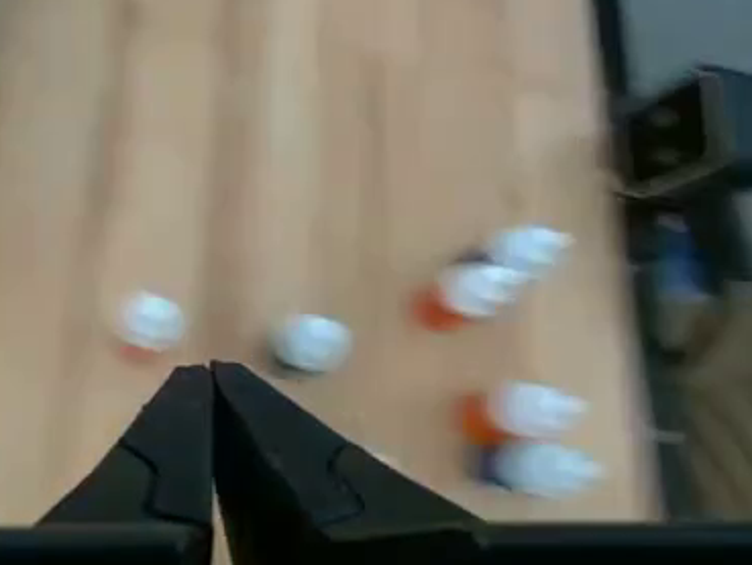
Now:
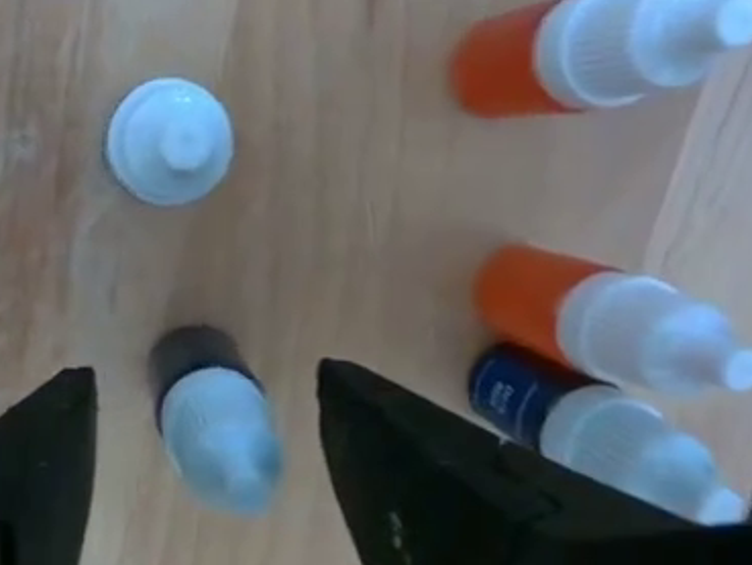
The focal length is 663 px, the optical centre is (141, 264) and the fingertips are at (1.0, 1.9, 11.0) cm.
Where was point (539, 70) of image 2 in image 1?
[448, 305]
